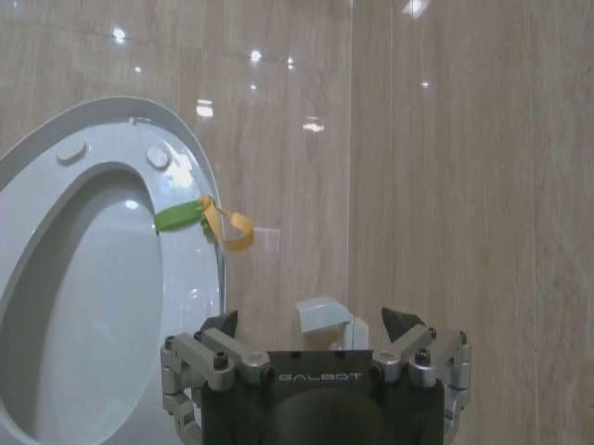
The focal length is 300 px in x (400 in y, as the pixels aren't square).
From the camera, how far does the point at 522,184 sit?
27.8 cm

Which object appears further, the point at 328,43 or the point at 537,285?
the point at 328,43

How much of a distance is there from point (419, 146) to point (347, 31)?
1.682 feet

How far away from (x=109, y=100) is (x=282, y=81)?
426 millimetres

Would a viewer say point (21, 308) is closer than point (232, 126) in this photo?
Yes

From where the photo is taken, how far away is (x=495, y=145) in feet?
1.030

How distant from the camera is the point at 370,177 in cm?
64.4

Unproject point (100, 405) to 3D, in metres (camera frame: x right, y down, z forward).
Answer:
(-0.277, 0.186, 0.412)

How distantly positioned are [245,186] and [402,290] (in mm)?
440

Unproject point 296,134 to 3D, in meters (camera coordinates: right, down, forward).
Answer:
(-0.011, -0.181, 0.797)

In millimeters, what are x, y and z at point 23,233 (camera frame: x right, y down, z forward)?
(-381, 7, 410)

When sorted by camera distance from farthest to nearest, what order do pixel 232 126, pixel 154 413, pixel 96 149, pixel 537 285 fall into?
pixel 232 126 → pixel 96 149 → pixel 154 413 → pixel 537 285

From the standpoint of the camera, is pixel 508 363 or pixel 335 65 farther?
pixel 335 65

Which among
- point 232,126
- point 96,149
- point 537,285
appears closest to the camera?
point 537,285

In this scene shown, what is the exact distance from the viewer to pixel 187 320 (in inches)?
15.34

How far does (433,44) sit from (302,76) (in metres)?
0.437

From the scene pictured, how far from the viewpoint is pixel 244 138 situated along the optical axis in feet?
2.552

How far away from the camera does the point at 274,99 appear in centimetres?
80.2

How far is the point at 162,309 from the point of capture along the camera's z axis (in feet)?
1.310

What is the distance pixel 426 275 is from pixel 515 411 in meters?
0.167

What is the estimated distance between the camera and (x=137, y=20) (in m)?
0.763

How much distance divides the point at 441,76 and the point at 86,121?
0.575 meters

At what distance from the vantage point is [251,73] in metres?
0.800
